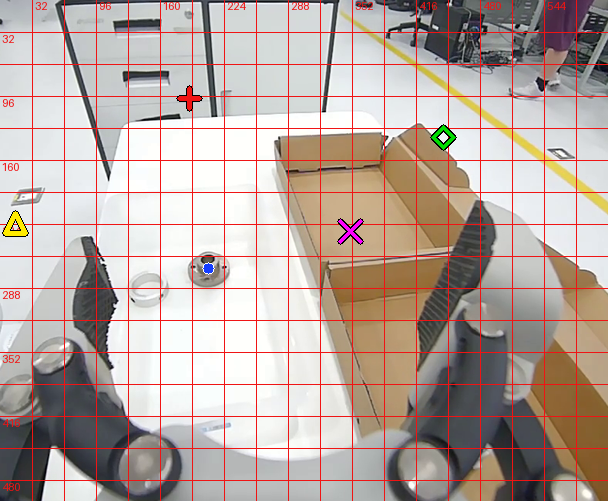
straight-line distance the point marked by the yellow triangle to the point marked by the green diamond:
231.9 cm
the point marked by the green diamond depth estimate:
232.9 cm
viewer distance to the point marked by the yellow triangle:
144.6 cm
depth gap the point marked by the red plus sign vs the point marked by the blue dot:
59.3 cm
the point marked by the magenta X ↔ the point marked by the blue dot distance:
22.8 cm
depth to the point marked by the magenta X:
59.0 cm
